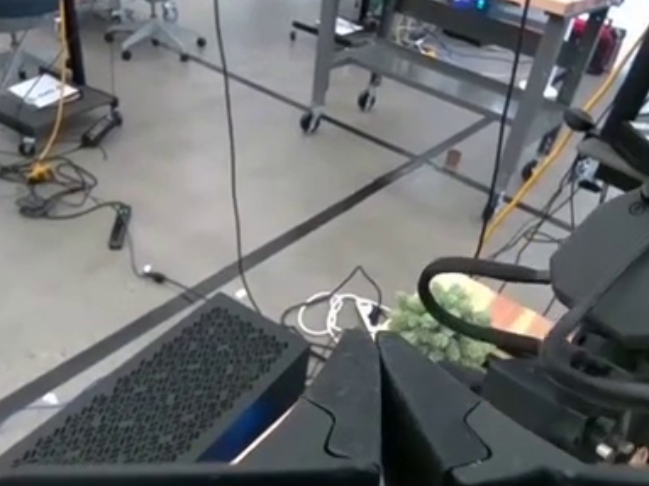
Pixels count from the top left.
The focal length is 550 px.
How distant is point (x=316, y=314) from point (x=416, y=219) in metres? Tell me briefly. The distance is about 0.88 meters.
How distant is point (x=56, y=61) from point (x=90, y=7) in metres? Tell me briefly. The distance is about 0.94 meters.
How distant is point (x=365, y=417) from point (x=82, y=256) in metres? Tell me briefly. The distance is about 2.26 meters.
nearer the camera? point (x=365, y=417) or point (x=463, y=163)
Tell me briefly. It's point (x=365, y=417).
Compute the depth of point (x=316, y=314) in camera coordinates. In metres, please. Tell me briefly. About 2.00 meters.
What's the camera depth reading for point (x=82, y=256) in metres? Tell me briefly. Looks like 2.12 meters.
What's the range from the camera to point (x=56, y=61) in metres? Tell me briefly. Roughly 3.20 meters from the viewpoint.
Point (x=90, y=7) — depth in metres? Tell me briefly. 3.91 meters.
